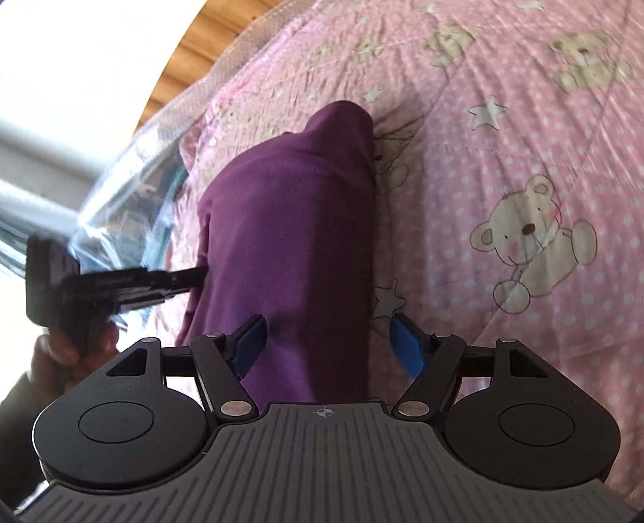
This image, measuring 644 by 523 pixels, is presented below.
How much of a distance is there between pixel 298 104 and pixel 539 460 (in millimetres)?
437

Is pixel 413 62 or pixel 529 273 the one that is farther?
pixel 413 62

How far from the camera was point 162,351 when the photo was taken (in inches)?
3.16

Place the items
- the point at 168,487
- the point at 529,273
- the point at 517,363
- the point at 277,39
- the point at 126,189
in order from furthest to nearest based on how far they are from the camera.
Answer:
1. the point at 126,189
2. the point at 277,39
3. the point at 529,273
4. the point at 517,363
5. the point at 168,487

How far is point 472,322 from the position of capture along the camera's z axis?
4.96 inches

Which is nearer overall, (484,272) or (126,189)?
(484,272)

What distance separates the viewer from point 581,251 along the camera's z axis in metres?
0.095

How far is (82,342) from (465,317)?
27.7 centimetres

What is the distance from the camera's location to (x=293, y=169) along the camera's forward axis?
16.4cm

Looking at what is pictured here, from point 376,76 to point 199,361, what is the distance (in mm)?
293

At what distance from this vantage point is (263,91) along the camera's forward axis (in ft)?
1.639

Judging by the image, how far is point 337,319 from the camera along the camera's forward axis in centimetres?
14.3

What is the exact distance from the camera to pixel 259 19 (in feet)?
1.353

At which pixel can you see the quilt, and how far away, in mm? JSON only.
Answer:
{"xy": [503, 141], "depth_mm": 138}

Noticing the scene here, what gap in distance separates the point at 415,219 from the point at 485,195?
46mm

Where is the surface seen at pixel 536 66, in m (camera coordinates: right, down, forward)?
(0.133, -0.126, 0.126)

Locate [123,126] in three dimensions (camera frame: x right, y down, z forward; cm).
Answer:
(-58.8, -38.8, 63.9)

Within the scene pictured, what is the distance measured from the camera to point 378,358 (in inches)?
5.66
